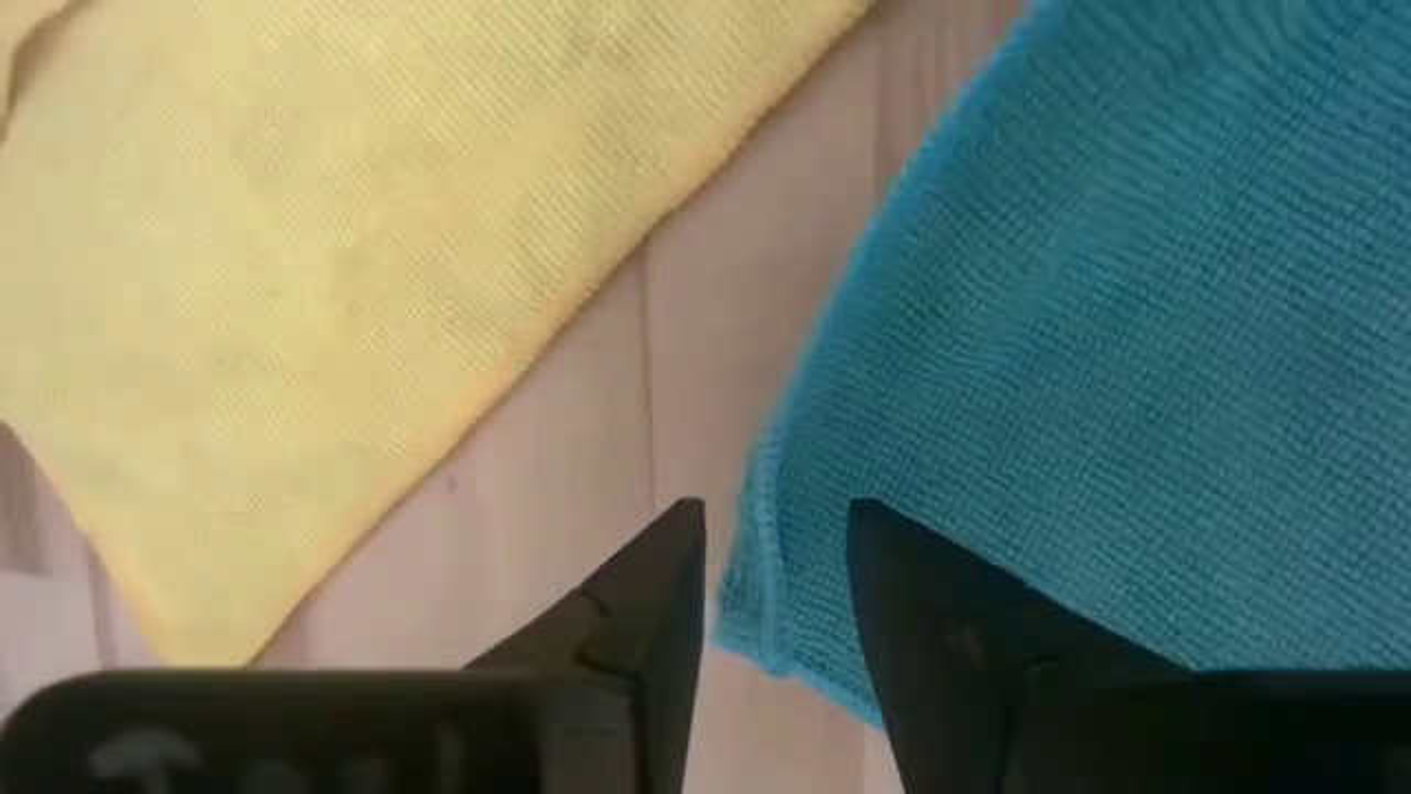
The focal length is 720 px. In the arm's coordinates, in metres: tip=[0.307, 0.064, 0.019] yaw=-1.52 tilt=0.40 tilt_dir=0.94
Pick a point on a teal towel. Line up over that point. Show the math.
Teal towel: at (1105, 373)
Where the gripper would land: (798, 500)
Offset right in the image: about 0.047 m
Offset up in the image: about 0.024 m
Image right, in the arm's axes = (cos(yaw), sin(yaw)) = (cos(-1.52), sin(-1.52)) = (0.051, -0.999)
Image up, in the arm's axes = (-sin(yaw), cos(yaw)) = (0.999, 0.051)
Move = offset right * image right + offset up * image up = 0.047 * (0.051, -0.999) + 0.024 * (0.999, 0.051) = (0.026, -0.046) m
Target = tip + move = (0.307, 0.064) + (0.026, -0.046) = (0.333, 0.018) m
Length of the move = sqrt(0.026^2 + (-0.046)^2) = 0.053 m
Lined up before moving (within 0.02 m)? 0.053 >= 0.02, so no
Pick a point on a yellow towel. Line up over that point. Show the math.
Yellow towel: at (336, 186)
Where the gripper would land: (798, 500)
Offset right in the image: about -0.107 m
Offset up in the image: about 0.061 m
Image right, in the arm's axes = (cos(yaw), sin(yaw)) = (cos(-1.52), sin(-1.52)) = (0.051, -0.999)
Image up, in the arm's axes = (-sin(yaw), cos(yaw)) = (0.999, 0.051)
Move = offset right * image right + offset up * image up = -0.107 * (0.051, -0.999) + 0.061 * (0.999, 0.051) = (0.055, 0.110) m
Target = tip + move = (0.307, 0.064) + (0.055, 0.110) = (0.362, 0.174) m
Length of the move = sqrt(0.055^2 + 0.110^2) = 0.123 m
Lined up before moving (within 0.02 m)? 0.123 >= 0.02, so no
